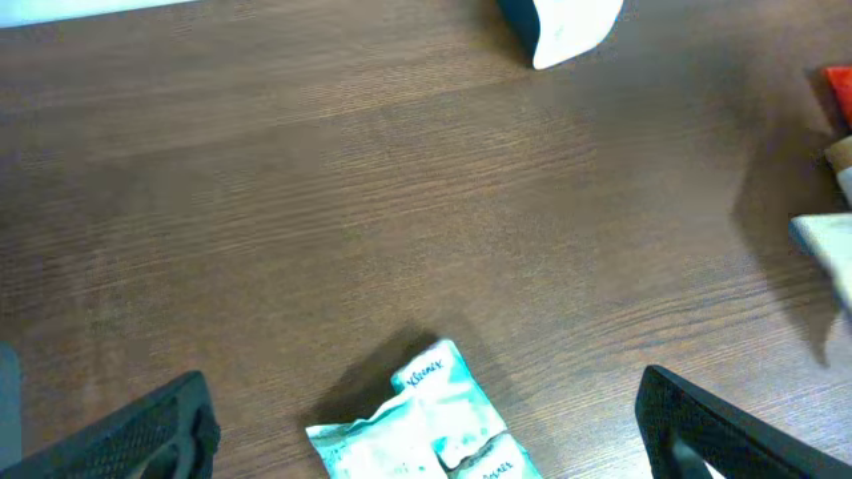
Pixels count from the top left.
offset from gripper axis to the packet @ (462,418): Right: 2.5 cm / down: 17.2 cm.
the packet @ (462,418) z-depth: 30.1 cm.
